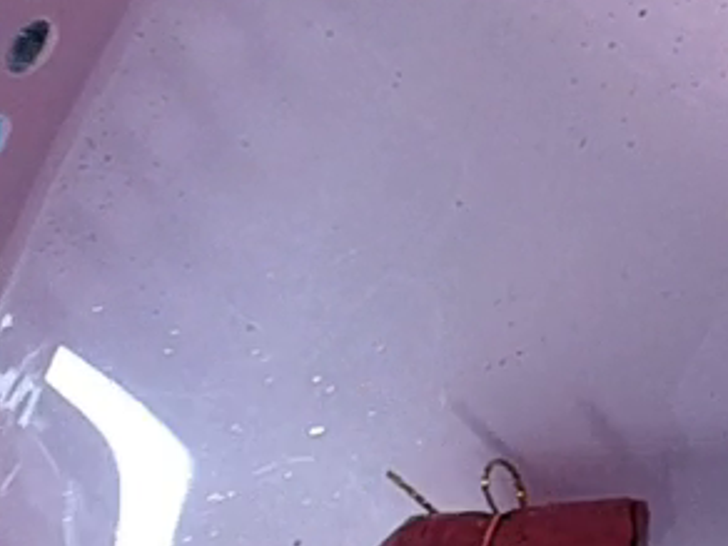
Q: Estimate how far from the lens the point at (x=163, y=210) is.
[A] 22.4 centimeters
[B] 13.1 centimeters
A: B
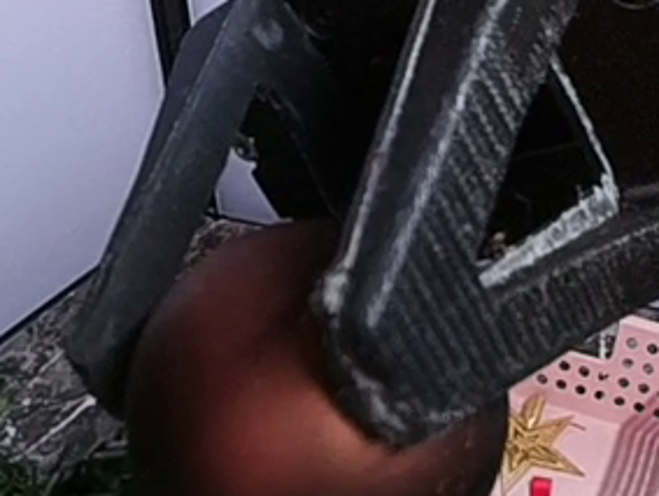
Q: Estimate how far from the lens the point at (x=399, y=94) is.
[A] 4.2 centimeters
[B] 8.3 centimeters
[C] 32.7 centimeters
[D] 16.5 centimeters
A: B
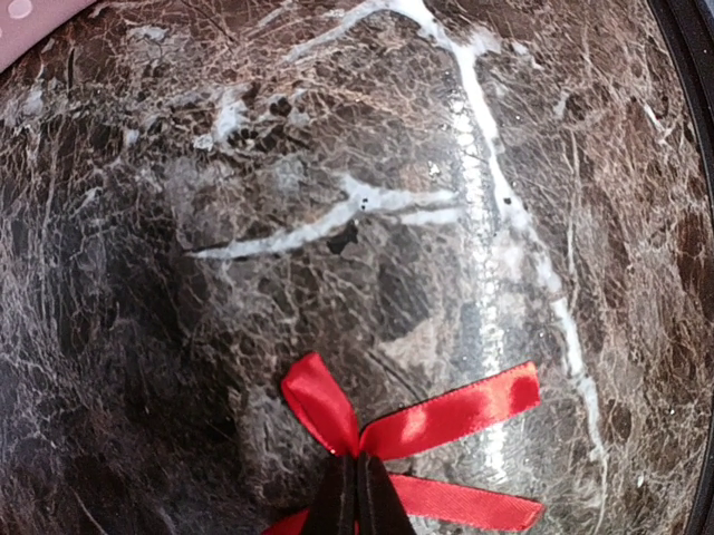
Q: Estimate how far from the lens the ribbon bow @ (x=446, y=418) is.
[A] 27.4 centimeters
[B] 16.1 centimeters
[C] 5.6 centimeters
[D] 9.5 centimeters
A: D
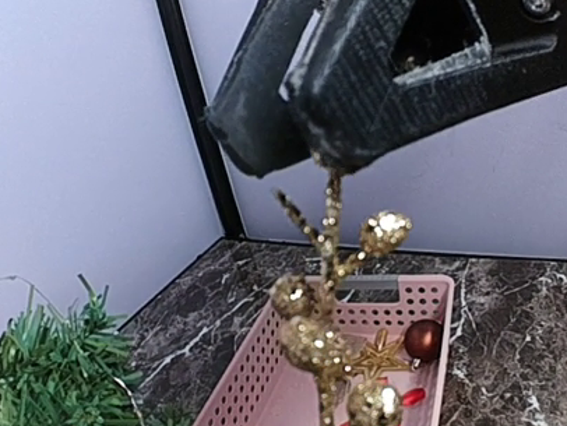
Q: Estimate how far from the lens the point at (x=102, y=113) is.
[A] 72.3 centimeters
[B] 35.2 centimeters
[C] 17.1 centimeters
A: A
